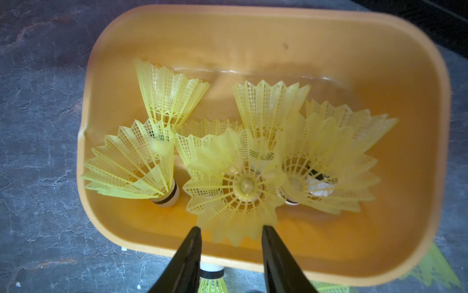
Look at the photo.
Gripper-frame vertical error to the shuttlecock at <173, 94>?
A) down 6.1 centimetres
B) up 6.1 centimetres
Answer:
B) up 6.1 centimetres
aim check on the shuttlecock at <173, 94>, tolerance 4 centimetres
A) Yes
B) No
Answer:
B) No
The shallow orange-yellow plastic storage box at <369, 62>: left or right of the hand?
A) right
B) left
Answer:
A) right
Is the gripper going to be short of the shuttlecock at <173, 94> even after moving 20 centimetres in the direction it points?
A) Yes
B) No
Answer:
B) No
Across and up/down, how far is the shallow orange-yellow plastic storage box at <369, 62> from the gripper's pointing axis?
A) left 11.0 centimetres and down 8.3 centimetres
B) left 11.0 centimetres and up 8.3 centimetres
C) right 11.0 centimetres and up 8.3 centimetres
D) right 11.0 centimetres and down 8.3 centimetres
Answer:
C) right 11.0 centimetres and up 8.3 centimetres
